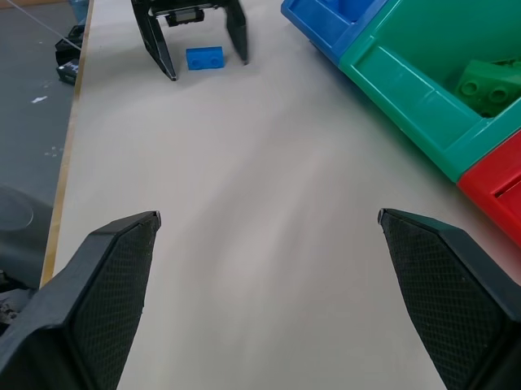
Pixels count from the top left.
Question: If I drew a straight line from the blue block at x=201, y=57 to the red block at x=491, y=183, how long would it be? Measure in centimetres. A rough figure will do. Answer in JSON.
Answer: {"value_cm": 23}

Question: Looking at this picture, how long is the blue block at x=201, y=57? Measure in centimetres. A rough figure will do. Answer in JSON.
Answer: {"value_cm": 3}

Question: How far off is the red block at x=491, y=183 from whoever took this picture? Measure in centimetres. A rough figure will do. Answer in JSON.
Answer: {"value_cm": 14}

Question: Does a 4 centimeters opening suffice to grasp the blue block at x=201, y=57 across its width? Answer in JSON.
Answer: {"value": true}

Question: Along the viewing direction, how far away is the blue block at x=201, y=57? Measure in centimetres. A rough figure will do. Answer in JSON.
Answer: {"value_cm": 28}

